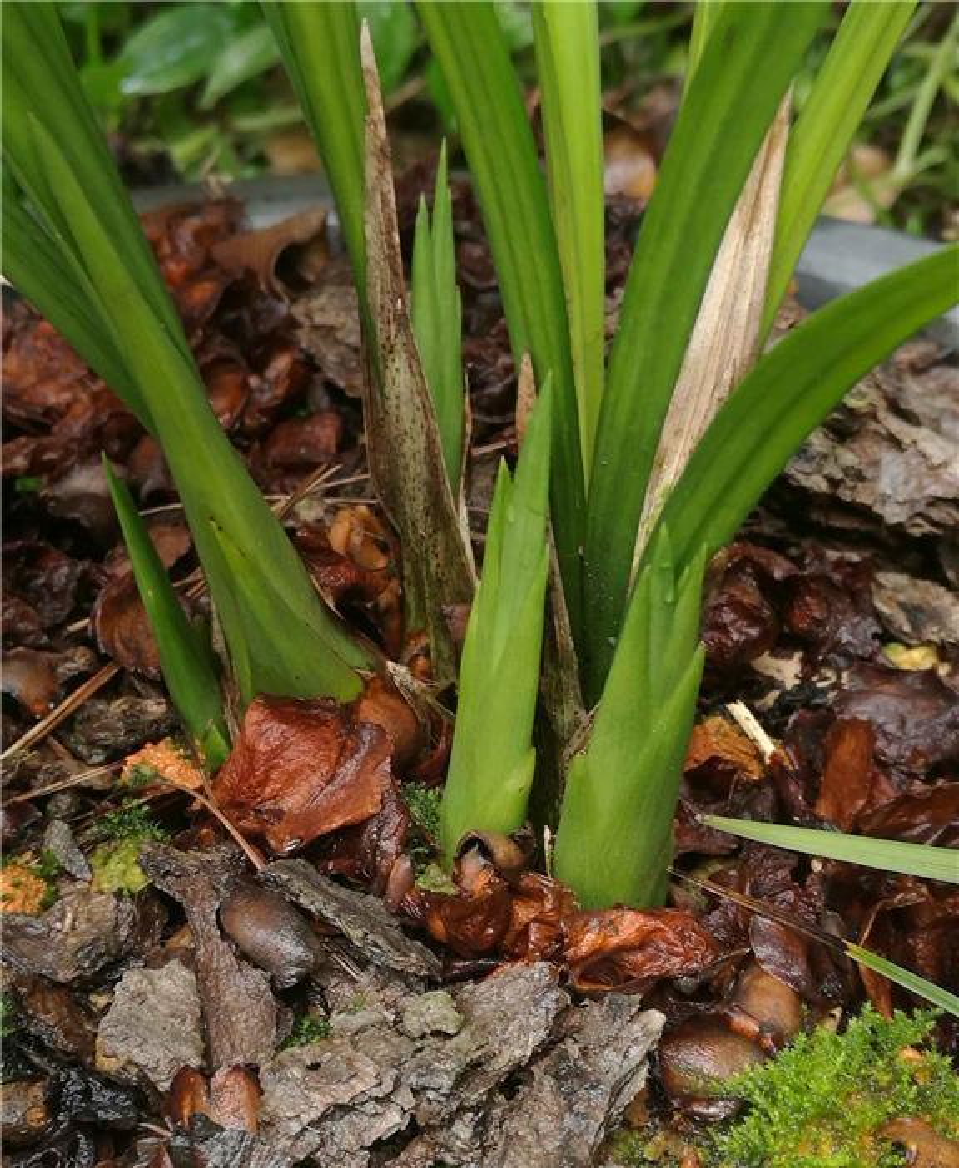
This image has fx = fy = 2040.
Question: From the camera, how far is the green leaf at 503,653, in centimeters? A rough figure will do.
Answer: 39 centimeters.

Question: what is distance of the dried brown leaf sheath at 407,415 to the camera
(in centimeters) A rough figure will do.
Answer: 43 centimeters.

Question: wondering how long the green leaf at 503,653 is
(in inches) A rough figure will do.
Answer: 4 inches.

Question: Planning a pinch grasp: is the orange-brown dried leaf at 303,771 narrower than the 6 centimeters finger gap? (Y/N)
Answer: Y.

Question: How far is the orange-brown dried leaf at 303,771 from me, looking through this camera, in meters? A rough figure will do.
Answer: 0.43 meters.

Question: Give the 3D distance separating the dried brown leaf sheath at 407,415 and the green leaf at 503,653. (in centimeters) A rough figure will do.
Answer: 7 centimeters.

